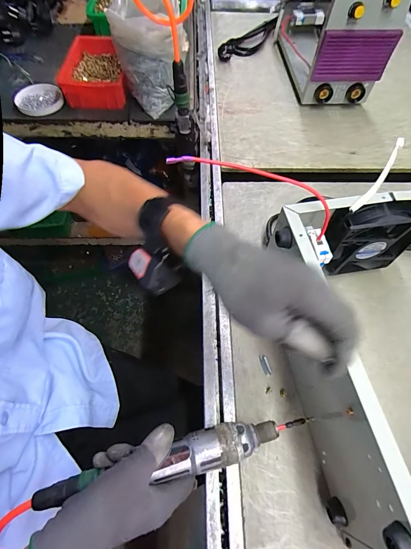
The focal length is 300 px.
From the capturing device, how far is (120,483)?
0.28 m

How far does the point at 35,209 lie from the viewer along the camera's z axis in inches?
12.79

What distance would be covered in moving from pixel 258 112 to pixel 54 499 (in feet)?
2.54

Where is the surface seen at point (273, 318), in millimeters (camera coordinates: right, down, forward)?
(53, 34, 232)

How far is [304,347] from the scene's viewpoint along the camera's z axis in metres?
0.24

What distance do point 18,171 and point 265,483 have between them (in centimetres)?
42.4

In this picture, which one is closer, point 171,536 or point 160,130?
point 160,130

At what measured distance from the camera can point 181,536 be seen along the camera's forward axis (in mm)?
909

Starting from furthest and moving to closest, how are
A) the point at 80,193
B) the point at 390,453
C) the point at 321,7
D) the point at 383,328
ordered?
the point at 321,7
the point at 383,328
the point at 80,193
the point at 390,453

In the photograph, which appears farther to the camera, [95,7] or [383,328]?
[95,7]

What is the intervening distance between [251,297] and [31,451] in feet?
1.24

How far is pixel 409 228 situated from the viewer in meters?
0.39

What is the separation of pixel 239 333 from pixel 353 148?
49.2cm

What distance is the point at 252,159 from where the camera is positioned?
61.8 cm

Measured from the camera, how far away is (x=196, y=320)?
1.24 metres

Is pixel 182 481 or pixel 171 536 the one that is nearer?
pixel 182 481

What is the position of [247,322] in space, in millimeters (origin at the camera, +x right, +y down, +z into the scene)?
(34, 38, 244)

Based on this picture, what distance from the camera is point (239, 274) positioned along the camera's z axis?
0.769 ft

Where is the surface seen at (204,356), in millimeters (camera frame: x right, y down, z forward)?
(-1, 114, 420)

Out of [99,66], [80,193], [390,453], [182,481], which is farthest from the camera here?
[99,66]

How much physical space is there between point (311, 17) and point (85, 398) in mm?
1035

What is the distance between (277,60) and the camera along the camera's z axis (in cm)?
80.3

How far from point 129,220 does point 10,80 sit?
0.67 meters
